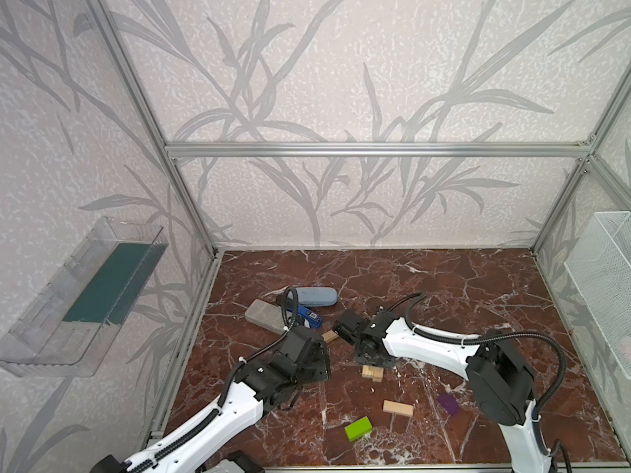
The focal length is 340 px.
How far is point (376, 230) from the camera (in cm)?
123.2
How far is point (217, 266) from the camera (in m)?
1.22
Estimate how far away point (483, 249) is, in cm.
125.7
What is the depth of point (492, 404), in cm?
52.3
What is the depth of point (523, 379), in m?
0.54
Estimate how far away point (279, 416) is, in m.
0.87
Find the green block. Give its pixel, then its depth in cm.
(361, 428), 82.6 cm
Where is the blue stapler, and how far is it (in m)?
(287, 303), 1.039 m
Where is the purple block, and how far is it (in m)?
(452, 406), 0.879 m
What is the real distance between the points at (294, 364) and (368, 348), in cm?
15.1
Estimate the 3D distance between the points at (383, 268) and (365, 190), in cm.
27.4
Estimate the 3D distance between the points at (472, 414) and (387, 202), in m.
0.69
